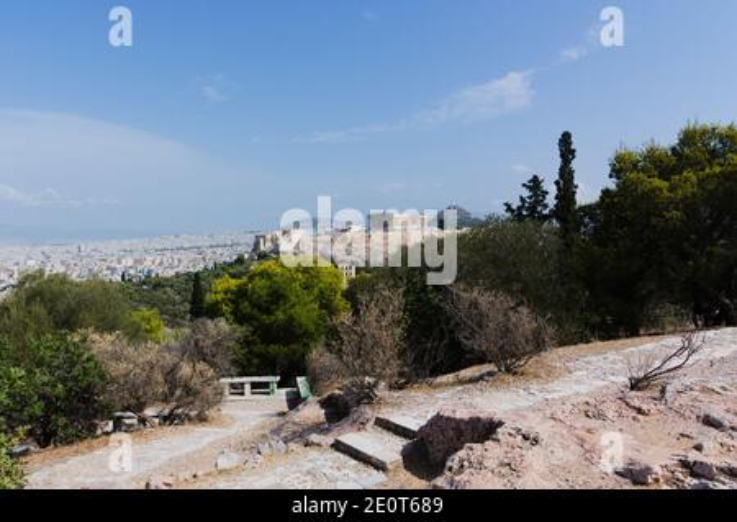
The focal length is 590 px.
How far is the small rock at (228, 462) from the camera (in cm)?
755.1
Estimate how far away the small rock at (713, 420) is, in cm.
695.9
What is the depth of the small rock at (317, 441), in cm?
802.3
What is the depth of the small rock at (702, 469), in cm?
547.3
